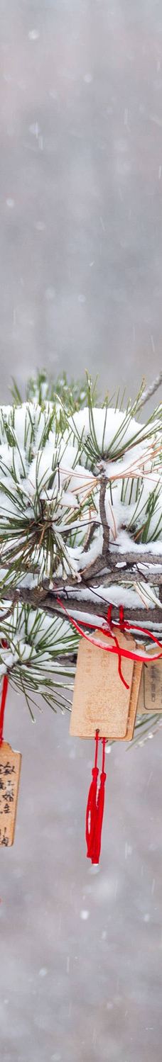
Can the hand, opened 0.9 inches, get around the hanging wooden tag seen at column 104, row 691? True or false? false
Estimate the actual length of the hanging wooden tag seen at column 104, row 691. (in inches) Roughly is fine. roughly 4 inches
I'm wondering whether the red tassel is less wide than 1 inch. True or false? true
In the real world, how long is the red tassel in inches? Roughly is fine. roughly 5 inches
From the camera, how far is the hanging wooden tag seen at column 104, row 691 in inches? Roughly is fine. roughly 44 inches
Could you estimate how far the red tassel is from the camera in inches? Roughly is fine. roughly 46 inches
